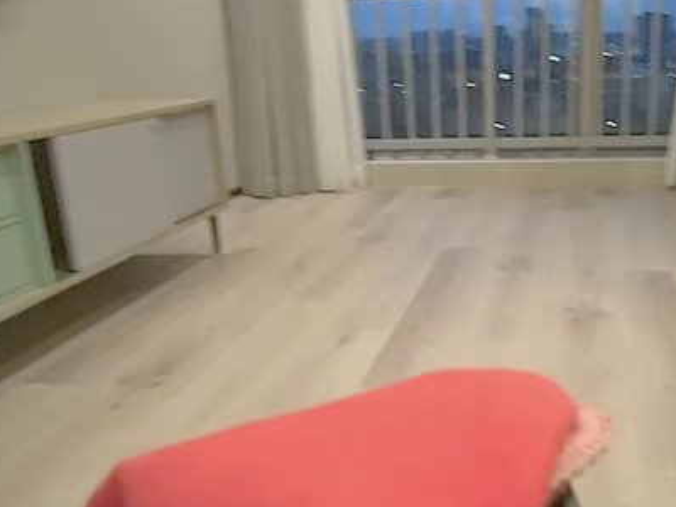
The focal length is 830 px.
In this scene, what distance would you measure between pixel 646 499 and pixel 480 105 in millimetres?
3050

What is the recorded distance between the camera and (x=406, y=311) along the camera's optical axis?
7.243ft

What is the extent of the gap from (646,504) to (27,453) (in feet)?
3.55

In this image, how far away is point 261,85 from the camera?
3814 mm

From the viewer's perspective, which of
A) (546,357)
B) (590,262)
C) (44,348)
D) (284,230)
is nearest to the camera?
(546,357)

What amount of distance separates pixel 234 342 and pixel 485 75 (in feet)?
7.92

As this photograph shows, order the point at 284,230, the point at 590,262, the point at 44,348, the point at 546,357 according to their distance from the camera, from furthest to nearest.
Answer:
the point at 284,230 → the point at 590,262 → the point at 44,348 → the point at 546,357

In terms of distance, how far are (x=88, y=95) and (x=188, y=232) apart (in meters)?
0.68

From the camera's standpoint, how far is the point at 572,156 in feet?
13.06

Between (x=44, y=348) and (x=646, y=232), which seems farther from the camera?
(x=646, y=232)

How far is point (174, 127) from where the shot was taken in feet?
8.36

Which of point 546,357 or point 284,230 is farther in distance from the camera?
point 284,230

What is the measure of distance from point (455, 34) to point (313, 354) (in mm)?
2492

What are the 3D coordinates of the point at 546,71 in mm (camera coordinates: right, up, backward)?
(1007, 873, -3956)

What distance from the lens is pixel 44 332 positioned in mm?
2246

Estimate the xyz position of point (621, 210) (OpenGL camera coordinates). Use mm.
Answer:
(1115, 168, -3180)

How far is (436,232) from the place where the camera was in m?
3.05

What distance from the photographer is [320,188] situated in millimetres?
3956

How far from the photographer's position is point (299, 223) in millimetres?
3298

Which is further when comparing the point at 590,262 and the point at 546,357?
the point at 590,262

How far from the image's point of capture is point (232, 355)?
1.98 metres

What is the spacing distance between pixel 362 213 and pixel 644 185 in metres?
1.30

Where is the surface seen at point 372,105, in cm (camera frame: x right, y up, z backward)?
(18.3, 72.5, -418.9)
